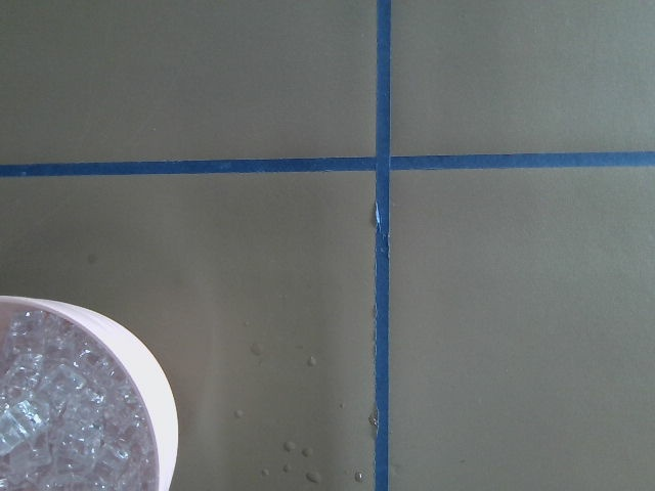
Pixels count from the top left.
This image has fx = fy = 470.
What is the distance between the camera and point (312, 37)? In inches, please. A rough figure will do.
14 in
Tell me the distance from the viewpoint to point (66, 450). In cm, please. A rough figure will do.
33 cm
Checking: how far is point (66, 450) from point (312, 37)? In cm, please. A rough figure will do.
35 cm
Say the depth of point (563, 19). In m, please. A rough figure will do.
0.34 m
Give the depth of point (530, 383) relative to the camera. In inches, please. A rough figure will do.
14 in
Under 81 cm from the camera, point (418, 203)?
yes
